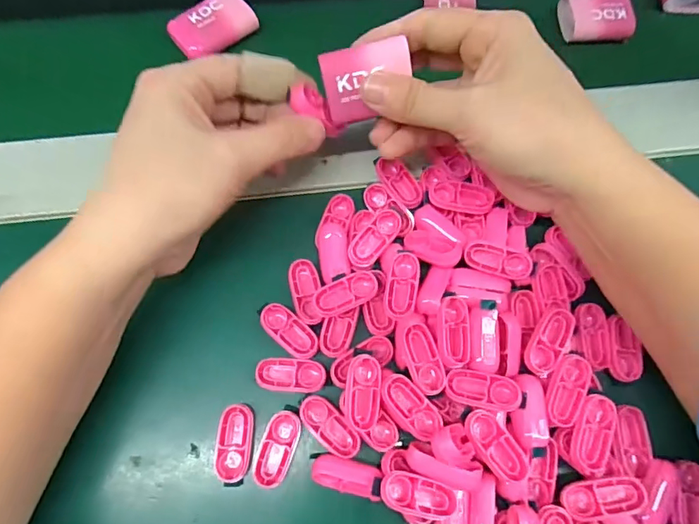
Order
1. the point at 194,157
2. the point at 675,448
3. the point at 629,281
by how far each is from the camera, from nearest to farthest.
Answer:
the point at 194,157
the point at 629,281
the point at 675,448

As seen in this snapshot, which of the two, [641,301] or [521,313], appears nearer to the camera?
[641,301]

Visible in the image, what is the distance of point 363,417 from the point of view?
0.216 m

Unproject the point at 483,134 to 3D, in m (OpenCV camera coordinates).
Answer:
(0.057, -0.054, 0.197)

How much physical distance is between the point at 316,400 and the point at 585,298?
151 mm

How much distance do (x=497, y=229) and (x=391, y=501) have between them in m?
0.145

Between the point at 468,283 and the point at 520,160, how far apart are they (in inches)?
2.77

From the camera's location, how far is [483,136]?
19.8cm

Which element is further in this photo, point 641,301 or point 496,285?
point 496,285

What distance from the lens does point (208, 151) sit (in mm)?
187

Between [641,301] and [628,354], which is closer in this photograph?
[641,301]

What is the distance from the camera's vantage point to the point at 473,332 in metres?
0.228

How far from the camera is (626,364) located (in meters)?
0.237

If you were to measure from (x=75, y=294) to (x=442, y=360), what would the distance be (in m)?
0.158

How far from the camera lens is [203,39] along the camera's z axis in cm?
29.5

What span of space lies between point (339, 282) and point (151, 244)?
90 millimetres

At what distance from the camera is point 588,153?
0.190m

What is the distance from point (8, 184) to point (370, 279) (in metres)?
0.212

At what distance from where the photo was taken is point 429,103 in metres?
0.203

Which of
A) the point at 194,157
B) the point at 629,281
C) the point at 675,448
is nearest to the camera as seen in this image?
the point at 194,157

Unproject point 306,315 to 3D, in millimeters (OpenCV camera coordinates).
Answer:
(-22, 27, 241)

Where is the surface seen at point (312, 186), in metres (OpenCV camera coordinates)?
(-0.022, -0.045, 0.275)

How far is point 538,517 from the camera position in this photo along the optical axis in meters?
0.204
